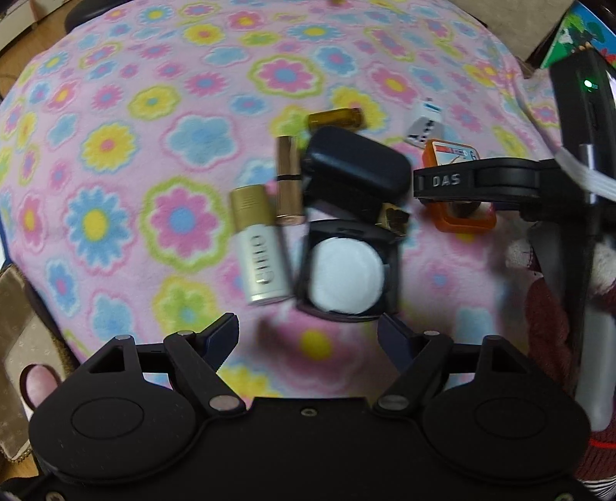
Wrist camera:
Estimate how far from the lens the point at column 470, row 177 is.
0.13 meters
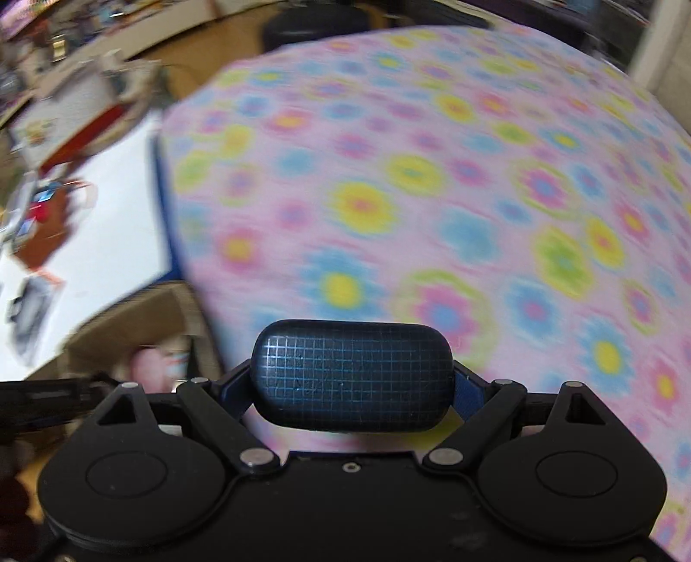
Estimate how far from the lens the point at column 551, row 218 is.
0.26 meters
